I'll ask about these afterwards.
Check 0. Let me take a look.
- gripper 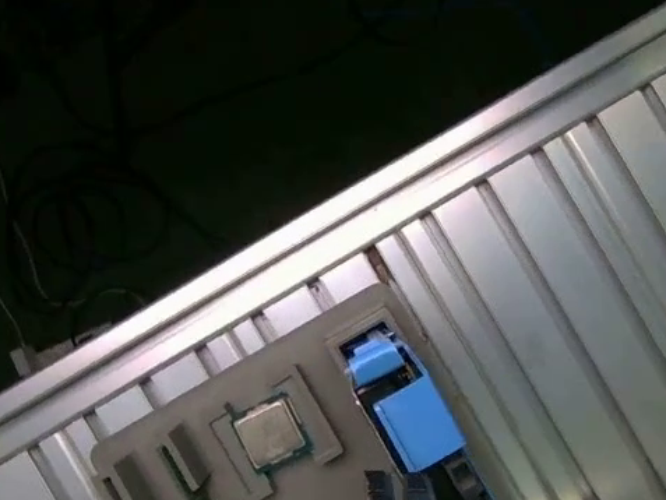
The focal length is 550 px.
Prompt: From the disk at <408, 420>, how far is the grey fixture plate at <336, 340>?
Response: 13.4 cm

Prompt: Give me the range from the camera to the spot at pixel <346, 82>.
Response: 118.8 cm

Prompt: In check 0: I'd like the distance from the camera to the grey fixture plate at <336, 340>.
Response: 30.6 cm

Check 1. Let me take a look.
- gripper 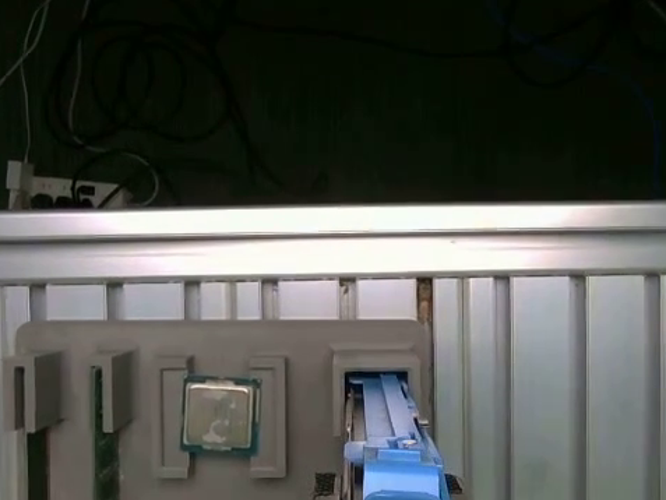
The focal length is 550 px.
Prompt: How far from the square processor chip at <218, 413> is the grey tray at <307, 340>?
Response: 5.5 cm

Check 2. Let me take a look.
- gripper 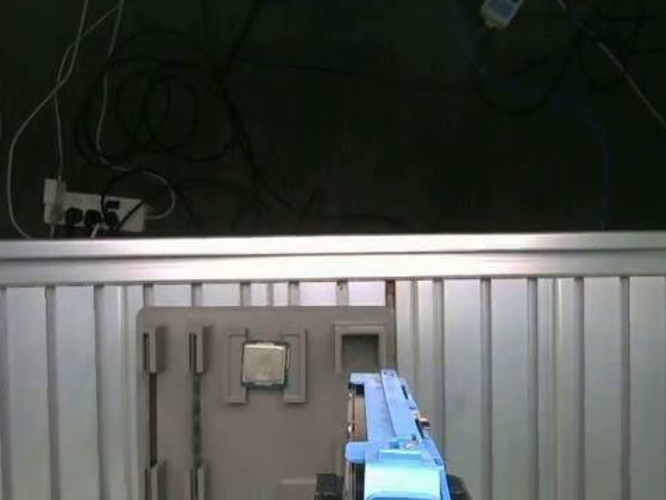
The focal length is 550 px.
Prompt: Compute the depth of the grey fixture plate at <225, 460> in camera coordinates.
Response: 44.3 cm

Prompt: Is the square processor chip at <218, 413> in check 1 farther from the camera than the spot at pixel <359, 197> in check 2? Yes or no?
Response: no

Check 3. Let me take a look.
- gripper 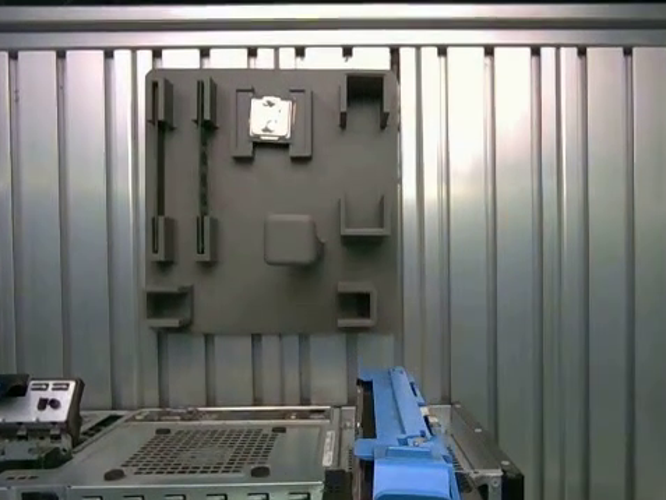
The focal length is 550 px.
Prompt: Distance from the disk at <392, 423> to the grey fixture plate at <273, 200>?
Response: 31.1 cm

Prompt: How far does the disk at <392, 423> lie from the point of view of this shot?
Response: 16.8 cm

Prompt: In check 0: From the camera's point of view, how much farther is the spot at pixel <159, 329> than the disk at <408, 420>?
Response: 16.4 cm

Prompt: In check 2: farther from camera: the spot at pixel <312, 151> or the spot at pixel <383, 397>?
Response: the spot at pixel <312, 151>

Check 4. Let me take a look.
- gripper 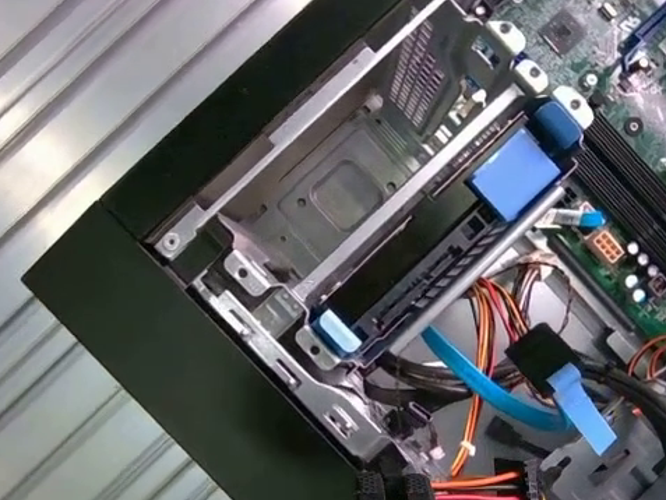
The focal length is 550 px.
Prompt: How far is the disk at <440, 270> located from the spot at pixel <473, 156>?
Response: 4.3 cm

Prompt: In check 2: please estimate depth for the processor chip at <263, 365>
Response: 43.4 cm

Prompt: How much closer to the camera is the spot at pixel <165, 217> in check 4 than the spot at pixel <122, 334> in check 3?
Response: 28.6 cm

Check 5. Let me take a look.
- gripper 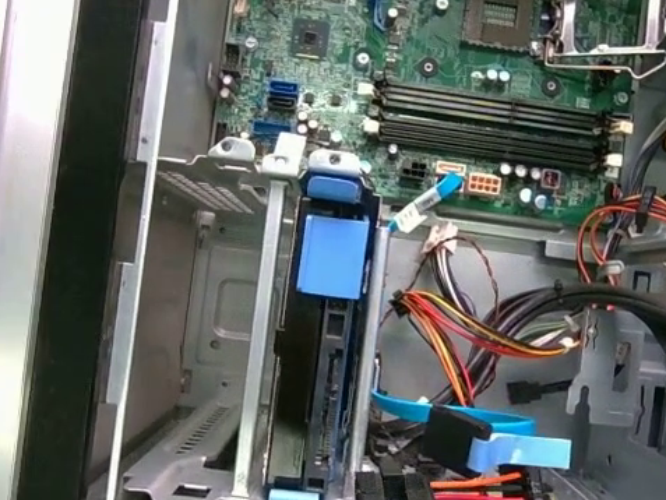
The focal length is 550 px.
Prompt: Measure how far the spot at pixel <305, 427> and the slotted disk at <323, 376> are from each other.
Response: 1.9 cm

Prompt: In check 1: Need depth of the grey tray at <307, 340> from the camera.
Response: 27.5 cm

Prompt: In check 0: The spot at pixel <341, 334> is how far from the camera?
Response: 30.4 cm

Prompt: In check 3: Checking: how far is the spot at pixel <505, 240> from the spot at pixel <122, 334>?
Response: 32.9 cm

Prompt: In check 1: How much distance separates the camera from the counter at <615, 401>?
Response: 27.6 cm

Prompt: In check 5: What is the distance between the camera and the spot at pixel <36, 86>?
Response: 35.4 cm

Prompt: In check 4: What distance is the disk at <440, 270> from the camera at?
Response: 19.9 cm

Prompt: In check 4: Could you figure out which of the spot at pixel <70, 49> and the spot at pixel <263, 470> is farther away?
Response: the spot at pixel <70, 49>

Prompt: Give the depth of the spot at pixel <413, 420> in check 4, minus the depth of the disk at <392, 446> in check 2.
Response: 12.7 cm

